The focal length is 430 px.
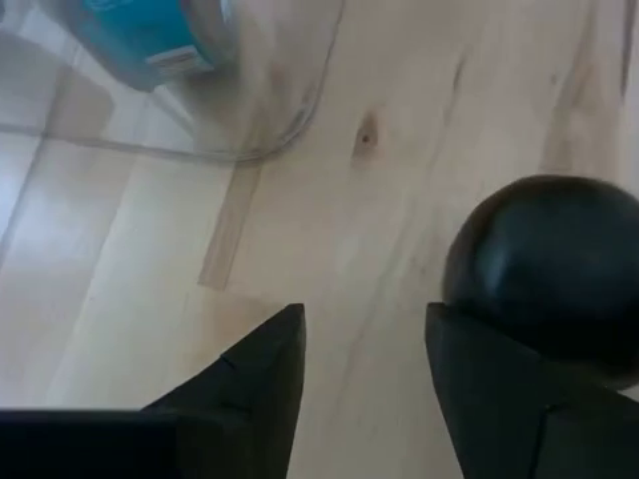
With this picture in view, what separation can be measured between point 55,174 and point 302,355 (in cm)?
15.0

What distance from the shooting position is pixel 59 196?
0.182 metres

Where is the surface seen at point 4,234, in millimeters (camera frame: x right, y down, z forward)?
(-132, -2, 182)

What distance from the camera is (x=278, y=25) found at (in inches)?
7.15

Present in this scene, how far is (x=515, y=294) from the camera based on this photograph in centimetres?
9.6

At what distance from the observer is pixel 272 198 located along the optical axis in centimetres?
16.1

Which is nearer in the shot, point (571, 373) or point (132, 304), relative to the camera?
point (571, 373)

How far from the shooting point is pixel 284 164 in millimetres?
164

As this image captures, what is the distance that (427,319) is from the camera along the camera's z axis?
105 millimetres

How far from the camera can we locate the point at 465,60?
16.0 cm

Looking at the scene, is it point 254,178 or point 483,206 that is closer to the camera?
point 483,206

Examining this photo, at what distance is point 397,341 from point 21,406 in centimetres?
14.0

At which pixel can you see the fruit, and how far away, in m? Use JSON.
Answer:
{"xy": [565, 272], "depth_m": 0.093}

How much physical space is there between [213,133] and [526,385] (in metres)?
0.147

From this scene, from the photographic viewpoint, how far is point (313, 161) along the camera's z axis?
0.530 ft

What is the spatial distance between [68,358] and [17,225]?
64mm

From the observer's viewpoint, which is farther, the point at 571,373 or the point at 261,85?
the point at 261,85

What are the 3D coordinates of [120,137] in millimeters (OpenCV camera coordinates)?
(-84, -43, 183)
